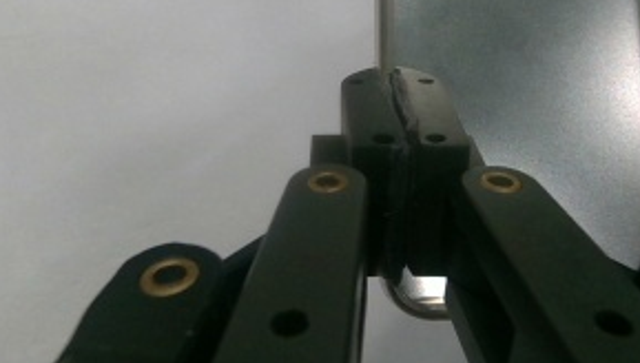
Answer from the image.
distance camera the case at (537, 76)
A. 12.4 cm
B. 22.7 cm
A
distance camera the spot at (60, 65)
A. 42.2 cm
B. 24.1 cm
B
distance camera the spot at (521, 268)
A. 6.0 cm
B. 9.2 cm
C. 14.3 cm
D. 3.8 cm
A
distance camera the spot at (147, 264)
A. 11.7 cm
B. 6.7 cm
B
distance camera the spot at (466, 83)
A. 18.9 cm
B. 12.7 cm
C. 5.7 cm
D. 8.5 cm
B
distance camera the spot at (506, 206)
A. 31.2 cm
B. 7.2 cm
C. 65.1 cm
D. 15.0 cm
B
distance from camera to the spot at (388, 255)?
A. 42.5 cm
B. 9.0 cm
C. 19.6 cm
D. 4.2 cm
B
